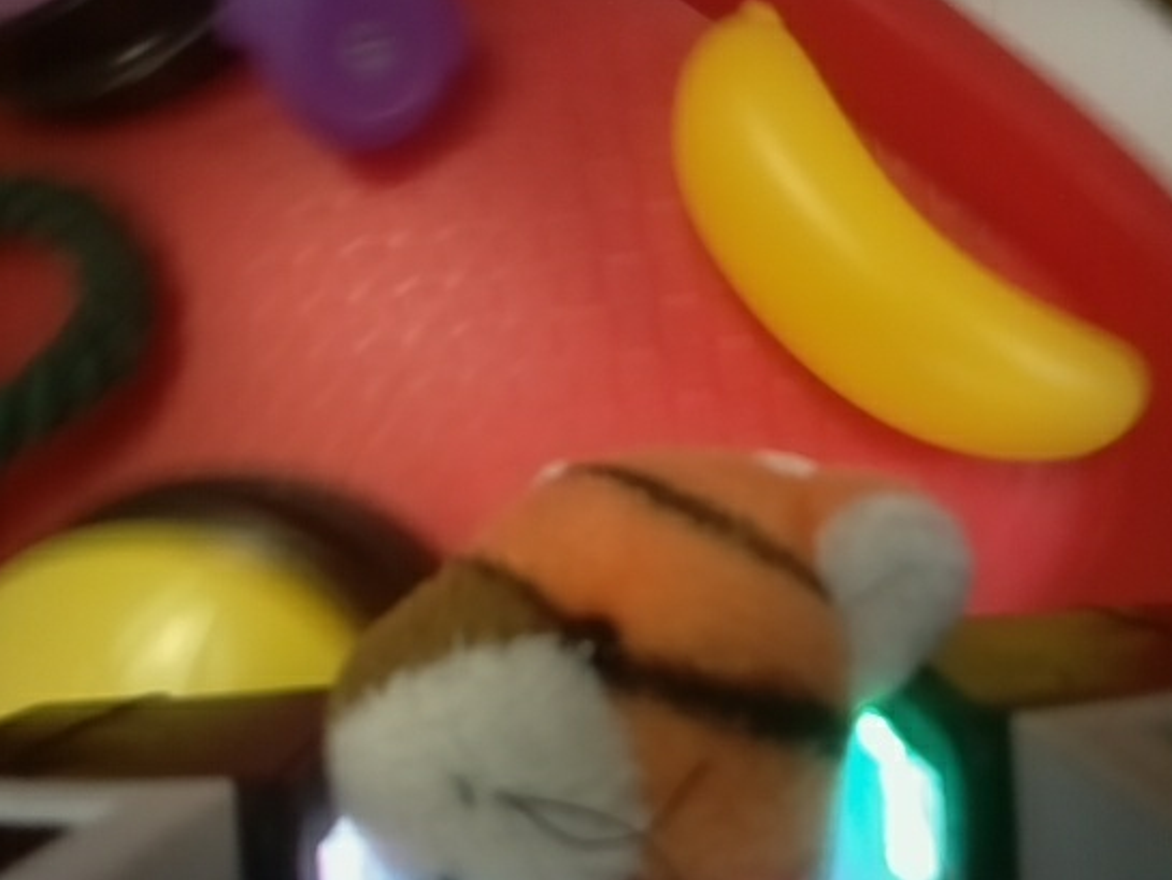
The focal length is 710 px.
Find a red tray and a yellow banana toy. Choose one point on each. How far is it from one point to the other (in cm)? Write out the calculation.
Red tray: pixel (431, 319), depth ≈ 11.7 cm
Yellow banana toy: pixel (919, 334), depth ≈ 10.1 cm
Difference across the image ≈ 7.5 cm
Depth difference = 11.7 - 10.1 = 1.6 cm
Distance = √(difference across the image² + depth difference²) = √(7.5² + 1.6²) = 7.7 cm
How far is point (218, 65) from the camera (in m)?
0.114
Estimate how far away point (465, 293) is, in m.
0.117
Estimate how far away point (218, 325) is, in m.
0.117
